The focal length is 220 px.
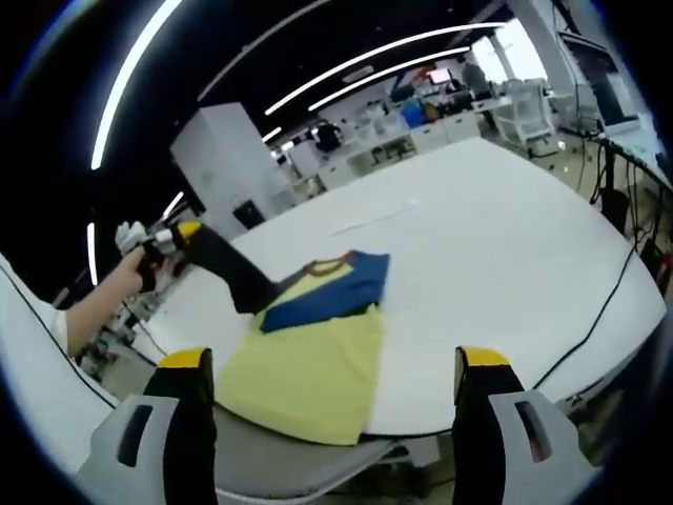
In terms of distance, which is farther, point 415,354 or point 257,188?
point 257,188

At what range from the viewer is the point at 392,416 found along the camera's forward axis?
20.8 cm

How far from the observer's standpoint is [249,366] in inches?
15.80

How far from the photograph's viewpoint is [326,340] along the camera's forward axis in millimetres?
372

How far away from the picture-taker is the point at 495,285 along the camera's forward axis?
272 millimetres

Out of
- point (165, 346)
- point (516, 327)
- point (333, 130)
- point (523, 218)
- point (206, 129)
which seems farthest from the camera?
point (333, 130)

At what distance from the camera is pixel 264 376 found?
36.3 cm

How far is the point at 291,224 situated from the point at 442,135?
1.91m

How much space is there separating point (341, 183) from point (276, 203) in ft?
3.86

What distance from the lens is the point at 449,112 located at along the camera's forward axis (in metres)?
1.86

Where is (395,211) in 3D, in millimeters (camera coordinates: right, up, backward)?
(189, 123, -646)

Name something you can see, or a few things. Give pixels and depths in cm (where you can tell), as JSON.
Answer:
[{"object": "dark cable", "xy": [610, 297]}, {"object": "yellow garment", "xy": [315, 374], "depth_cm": 31.8}, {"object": "white table", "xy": [505, 253], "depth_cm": 30.3}]

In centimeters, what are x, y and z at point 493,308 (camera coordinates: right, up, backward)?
(22.5, -7.8, -24.6)

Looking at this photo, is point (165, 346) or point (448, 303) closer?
point (448, 303)

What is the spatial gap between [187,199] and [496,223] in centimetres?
415.9

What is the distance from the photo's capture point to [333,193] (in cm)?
122.6

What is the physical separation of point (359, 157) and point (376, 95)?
4.47m

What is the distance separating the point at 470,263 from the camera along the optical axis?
0.34 m
